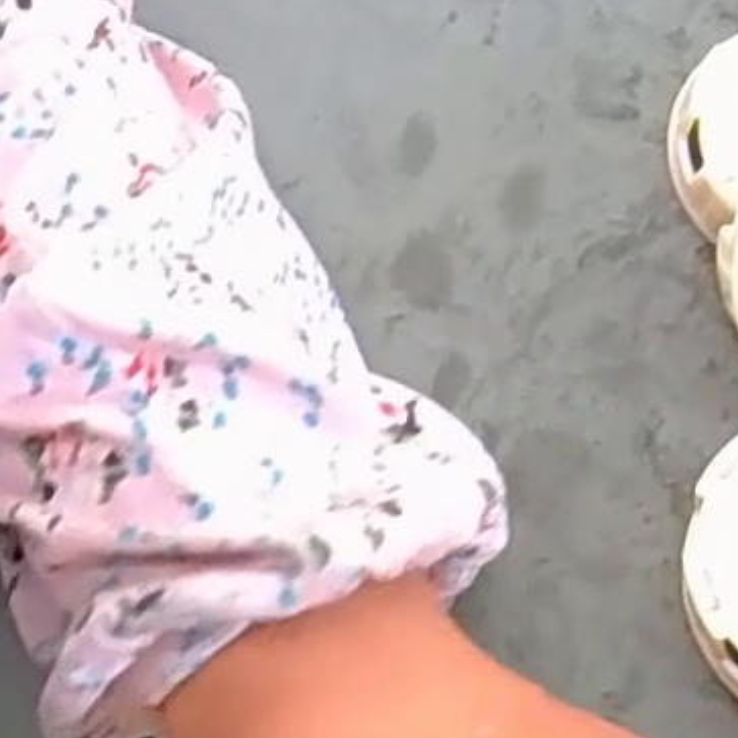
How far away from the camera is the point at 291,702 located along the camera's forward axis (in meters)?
0.199

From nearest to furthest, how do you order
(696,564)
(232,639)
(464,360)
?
(232,639) < (696,564) < (464,360)

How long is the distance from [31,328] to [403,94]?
12.7cm

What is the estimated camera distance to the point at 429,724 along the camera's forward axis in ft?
0.654

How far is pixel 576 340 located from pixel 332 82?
0.281 ft

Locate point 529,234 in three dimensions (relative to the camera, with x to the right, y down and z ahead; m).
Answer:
(0.037, -0.031, 0.292)

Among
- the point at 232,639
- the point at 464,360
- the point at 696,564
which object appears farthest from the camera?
the point at 464,360

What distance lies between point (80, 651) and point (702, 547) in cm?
12.4

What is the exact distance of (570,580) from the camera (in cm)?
27.6

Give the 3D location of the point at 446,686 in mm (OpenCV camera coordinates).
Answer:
(12, 49, 205)

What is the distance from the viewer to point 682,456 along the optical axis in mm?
279

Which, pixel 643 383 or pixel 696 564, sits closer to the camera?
pixel 696 564

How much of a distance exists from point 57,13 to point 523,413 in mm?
130

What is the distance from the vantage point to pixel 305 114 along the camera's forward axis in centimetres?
29.9

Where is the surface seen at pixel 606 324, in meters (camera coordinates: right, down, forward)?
(0.055, -0.010, 0.288)

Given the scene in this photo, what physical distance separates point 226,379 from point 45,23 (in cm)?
7.5

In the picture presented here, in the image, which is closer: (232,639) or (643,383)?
(232,639)

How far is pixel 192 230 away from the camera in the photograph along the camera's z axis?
9.00 inches

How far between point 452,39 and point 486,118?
0.075ft

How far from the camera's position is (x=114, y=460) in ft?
0.692

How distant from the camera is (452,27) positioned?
0.303 m

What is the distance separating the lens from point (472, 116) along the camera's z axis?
298 mm
